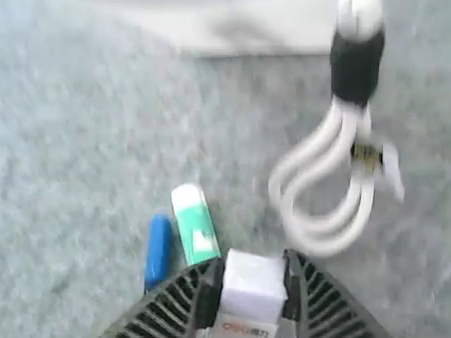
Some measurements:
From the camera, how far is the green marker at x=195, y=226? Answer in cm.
25.8 centimetres
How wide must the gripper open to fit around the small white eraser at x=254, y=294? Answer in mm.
17 millimetres
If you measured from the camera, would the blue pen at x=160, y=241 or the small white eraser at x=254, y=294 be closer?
the small white eraser
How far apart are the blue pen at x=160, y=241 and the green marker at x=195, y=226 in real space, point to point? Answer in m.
0.024 metres
